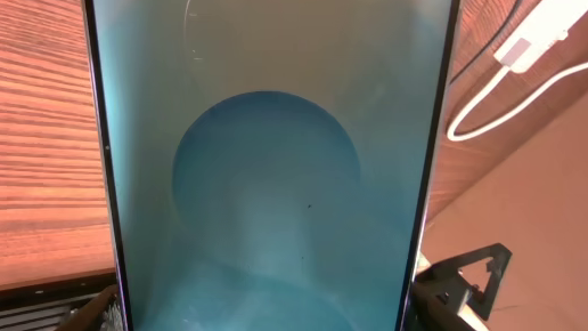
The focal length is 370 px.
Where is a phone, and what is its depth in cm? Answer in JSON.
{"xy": [270, 67], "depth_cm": 7.1}
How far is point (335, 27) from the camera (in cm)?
6.9
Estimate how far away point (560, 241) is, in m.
0.717
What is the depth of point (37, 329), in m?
0.341
